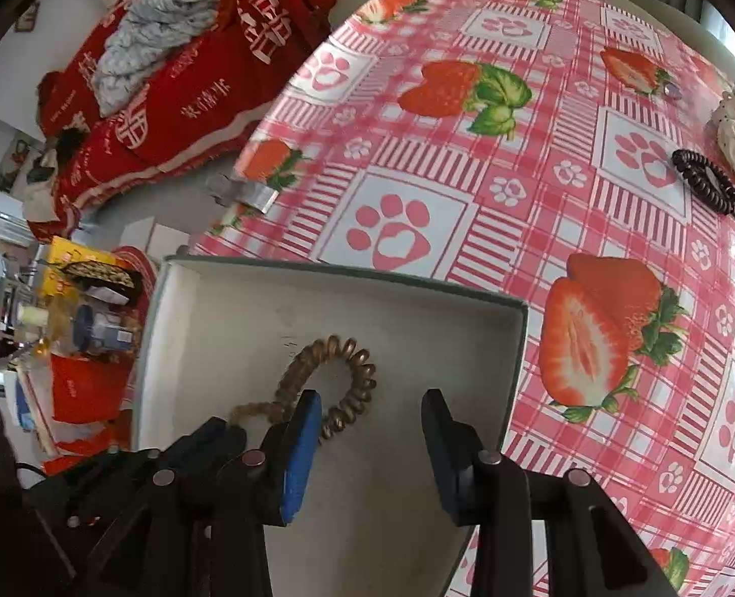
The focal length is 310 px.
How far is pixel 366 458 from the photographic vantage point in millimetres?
132

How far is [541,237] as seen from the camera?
5.28 inches

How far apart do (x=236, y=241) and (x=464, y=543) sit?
0.219 metres

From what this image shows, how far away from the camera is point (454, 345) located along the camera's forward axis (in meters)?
0.132

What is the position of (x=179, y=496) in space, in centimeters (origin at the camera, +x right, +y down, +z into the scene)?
(-4.9, 5.0, 5.7)

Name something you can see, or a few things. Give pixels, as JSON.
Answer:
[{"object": "brown coil hair tie", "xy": [350, 381]}]

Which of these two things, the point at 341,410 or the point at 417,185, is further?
the point at 417,185

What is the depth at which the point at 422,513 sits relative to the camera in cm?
11.7

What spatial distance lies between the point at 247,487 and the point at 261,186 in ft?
0.623

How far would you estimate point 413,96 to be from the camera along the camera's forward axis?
18.1 cm

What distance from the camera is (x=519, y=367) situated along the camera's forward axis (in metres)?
0.095

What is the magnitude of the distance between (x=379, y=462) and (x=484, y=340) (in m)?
0.074

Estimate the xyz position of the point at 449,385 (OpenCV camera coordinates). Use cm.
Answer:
(3.6, 3.8, 12.9)

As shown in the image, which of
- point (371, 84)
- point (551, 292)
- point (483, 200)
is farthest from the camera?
point (371, 84)

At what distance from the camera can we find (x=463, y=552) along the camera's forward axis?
0.275ft

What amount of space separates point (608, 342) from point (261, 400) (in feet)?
0.595

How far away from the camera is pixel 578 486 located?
57 mm
